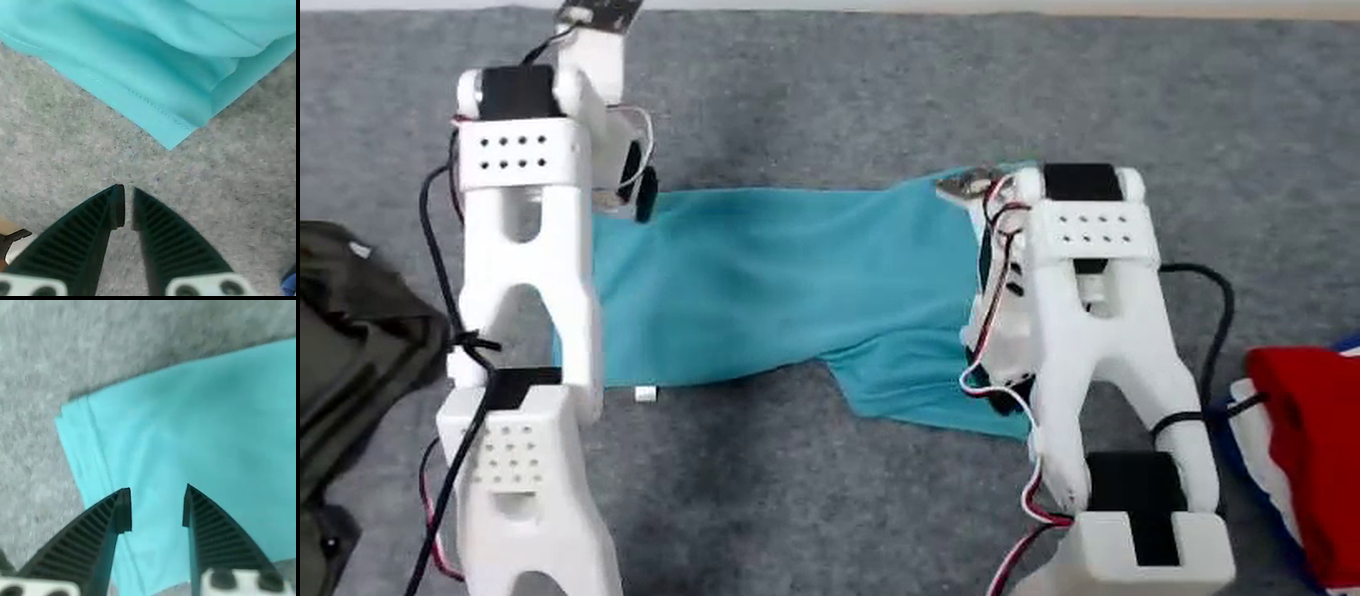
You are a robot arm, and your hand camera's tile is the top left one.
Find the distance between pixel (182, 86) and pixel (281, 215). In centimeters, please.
Roughly 13.1 centimeters.
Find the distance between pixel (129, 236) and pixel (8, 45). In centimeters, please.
Roughly 16.2 centimeters.
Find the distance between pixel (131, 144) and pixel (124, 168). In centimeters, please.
Roughly 2.1 centimeters.
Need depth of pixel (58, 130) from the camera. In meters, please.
Roughly 0.175 meters.
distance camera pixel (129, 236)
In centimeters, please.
Roughly 22.9 centimeters.
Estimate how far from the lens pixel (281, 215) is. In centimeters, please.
Roughly 20.1 centimeters.
